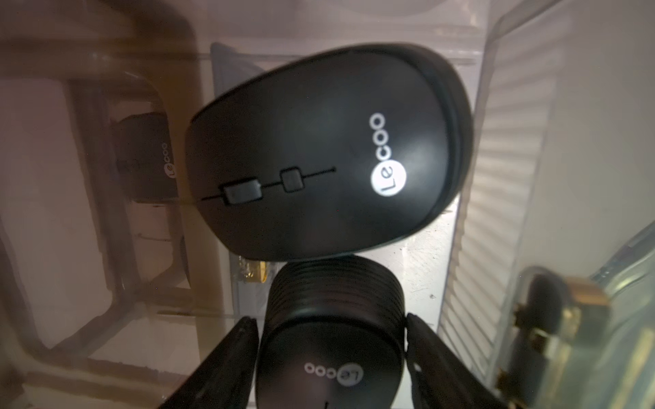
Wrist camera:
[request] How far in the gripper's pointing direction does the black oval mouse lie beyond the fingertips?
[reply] 0.2 inches more.
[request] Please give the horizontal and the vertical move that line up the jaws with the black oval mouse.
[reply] That's 0.0 inches right and 2.7 inches up.
